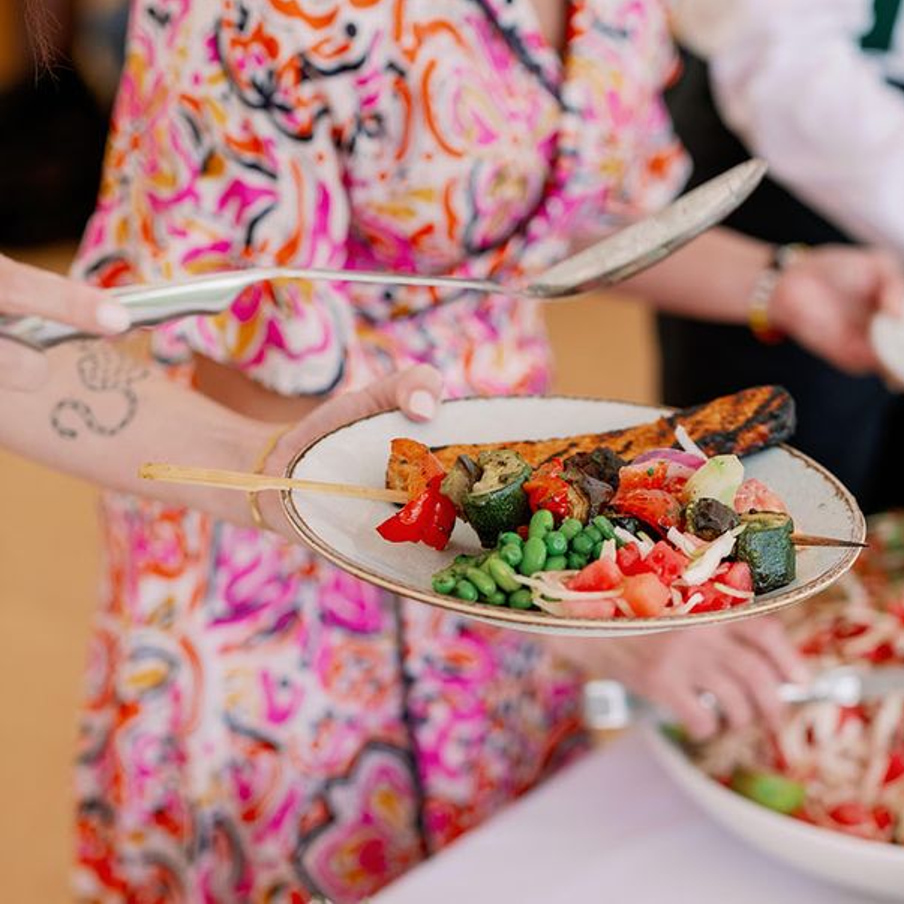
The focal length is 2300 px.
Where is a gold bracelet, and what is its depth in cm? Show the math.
Location: (260, 469)
Edges: (255, 525), (282, 428)
Apparent size = √((282 - 255)² + (525 - 428)²) = 101 px
Actual size ≈ 4.7 cm
Depth = focal length × actual size / apparent size = 2300 × 4.7 / 101 = 107.0 cm
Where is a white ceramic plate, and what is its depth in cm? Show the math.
Location: (522, 425)
Edges: (288, 496), (864, 528)
Apparent size = √((864 - 288)² + (528 - 496)²) = 577 px
Actual size ≈ 25.0 cm
Depth = focal length × actual size / apparent size = 2300 × 25.0 / 577 = 99.7 cm
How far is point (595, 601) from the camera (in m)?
0.920
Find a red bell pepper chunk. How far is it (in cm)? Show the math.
Location: (423, 519)
Edges: (386, 538), (454, 504)
Apparent size = √((454 - 386)² + (538 - 504)²) = 76 px
Actual size ≈ 3.3 cm
Depth = focal length × actual size / apparent size = 2300 × 3.3 / 76 = 99.9 cm
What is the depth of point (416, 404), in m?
1.043
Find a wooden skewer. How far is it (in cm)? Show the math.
Location: (326, 487)
Edges: (140, 469), (859, 541)
Apparent size = √((859 - 140)² + (541 - 469)²) = 723 px
Actual size ≈ 29.9 cm
Depth = focal length × actual size / apparent size = 2300 × 29.9 / 723 = 95.1 cm
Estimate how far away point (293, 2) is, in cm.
125.6
